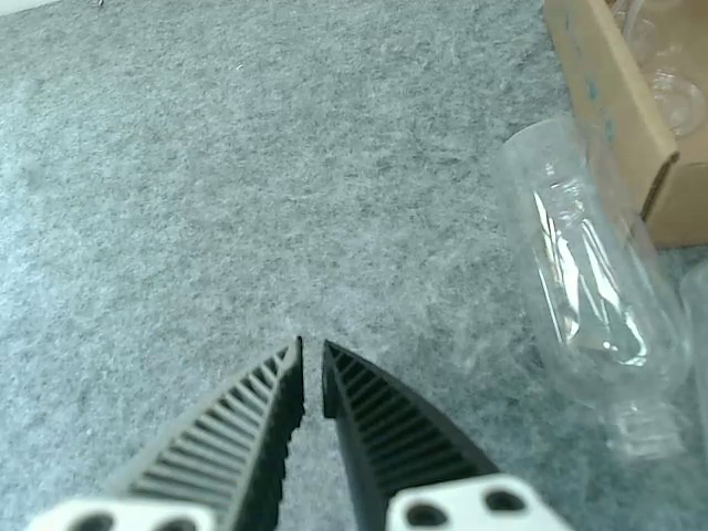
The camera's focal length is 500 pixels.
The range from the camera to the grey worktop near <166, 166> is 28 cm.
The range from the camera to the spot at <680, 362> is 14 cm.
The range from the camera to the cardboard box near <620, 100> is 17 cm.
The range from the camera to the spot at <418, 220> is 22 cm.
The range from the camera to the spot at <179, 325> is 22 cm.
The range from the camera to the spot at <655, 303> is 15 cm.
